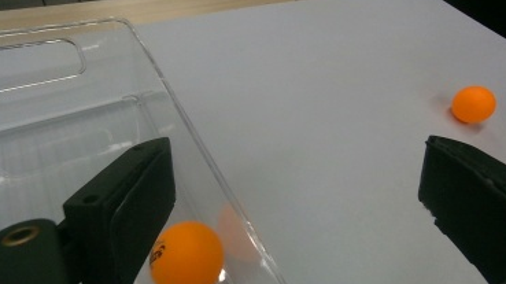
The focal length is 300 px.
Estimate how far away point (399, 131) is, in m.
0.304
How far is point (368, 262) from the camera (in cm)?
21.2
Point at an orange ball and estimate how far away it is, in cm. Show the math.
Position in the image: (473, 100)
Edge pixels: (473, 87), (473, 122)
Size in the image = 122 − 87 = 35 px
Real size ≈ 3.8 cm
Depth = focal length × real size / size in the image = 300 × 3.8 / 35 = 32.6 cm
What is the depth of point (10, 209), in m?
0.193
